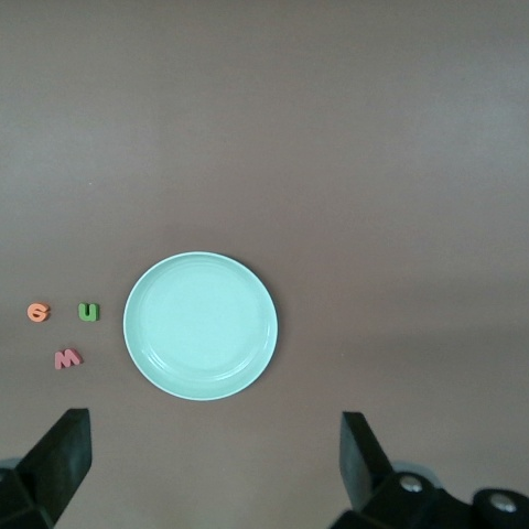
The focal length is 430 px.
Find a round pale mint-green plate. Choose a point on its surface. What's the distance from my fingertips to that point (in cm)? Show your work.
Where the fingertips would meet: pixel (219, 421), depth ≈ 16.4 cm
Round pale mint-green plate: pixel (202, 325), depth ≈ 56.6 cm
Ahead = object depth - fingertip depth = 56.6 - 16.4 = 40.2 cm
Right of the fingertips ≈ -4.9 cm
Down from the fingertips ≈ 1.9 cm
Distance = √(ahead² + right² + down²) = √(40.2² + (-4.9)² + 1.9²) = 40.5 cm
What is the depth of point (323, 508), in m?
0.608
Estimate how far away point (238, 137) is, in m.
0.532
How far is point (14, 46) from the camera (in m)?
0.527
